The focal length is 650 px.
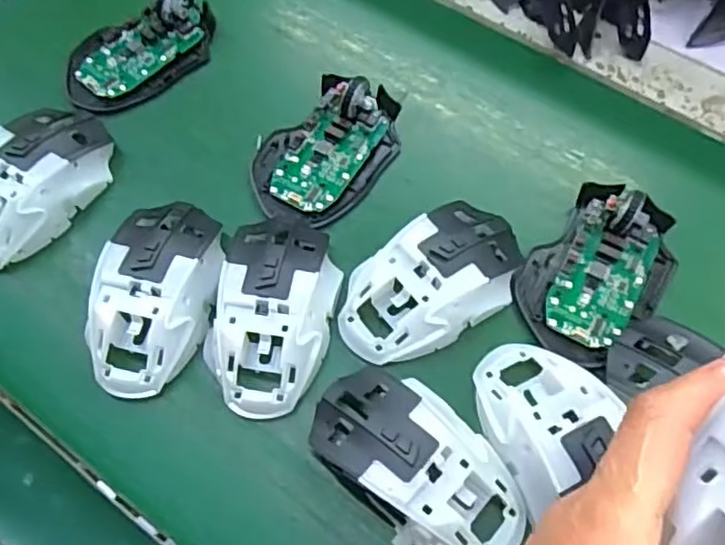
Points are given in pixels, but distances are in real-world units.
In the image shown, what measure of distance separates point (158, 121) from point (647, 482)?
373 mm

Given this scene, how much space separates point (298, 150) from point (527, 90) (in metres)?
0.171

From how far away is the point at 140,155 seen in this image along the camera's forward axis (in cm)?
42.6

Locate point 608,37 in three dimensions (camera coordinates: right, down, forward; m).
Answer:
(0.176, -0.168, 0.477)

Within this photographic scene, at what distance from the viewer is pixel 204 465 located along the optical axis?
35.0cm

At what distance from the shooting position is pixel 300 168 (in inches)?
16.32

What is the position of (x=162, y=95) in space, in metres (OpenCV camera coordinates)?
(-0.139, -0.123, 0.449)

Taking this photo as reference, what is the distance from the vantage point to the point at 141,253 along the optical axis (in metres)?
0.356

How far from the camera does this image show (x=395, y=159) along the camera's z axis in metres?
0.432

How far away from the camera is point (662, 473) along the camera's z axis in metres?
0.175

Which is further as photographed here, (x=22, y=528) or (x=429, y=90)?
(x=429, y=90)

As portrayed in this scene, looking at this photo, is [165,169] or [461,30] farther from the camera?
[461,30]

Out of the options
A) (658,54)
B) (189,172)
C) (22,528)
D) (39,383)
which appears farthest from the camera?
(658,54)

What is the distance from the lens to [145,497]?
0.341 m

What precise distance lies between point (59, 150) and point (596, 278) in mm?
332

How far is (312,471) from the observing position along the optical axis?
1.124 ft

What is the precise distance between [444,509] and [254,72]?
12.43 inches

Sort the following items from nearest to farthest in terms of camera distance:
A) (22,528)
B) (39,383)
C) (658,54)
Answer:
(22,528) → (39,383) → (658,54)

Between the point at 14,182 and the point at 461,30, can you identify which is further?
the point at 461,30

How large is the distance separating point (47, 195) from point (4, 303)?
0.071 m

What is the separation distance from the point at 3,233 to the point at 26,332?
61 millimetres

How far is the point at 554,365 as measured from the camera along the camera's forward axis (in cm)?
34.6

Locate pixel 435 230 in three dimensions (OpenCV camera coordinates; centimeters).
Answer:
(4.1, -2.4, 36.9)
